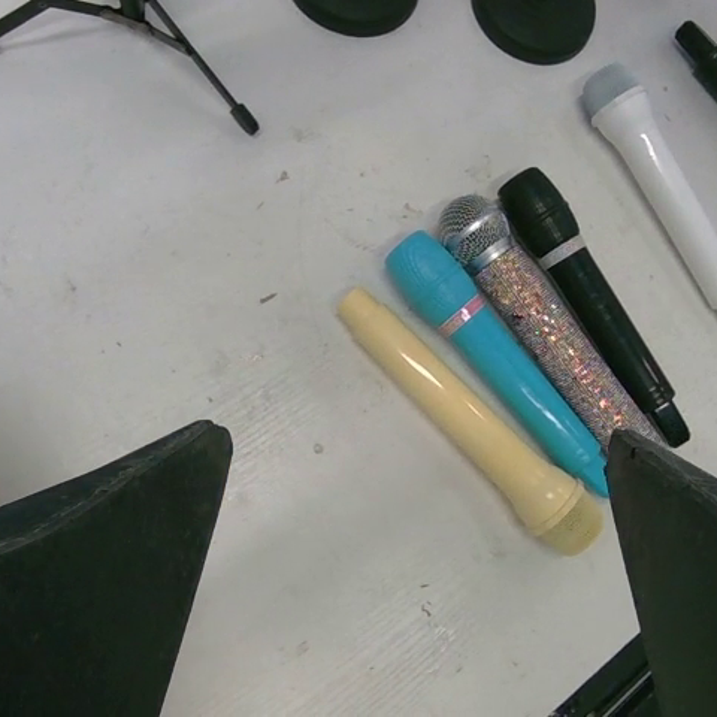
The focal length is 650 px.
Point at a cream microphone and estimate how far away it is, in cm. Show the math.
Pixel: (553, 504)
Edges: (344, 297), (589, 542)
Size in the image = sqrt((589 - 344)^2 + (542 - 297)^2) = 346 px
Actual size ≈ 23.2 cm
Distance from the camera = focal length * actual size / size in the image = 650 * 23.2 / 346 = 43.6 cm
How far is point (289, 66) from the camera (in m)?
0.49
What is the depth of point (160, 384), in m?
0.42
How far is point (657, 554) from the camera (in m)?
0.11
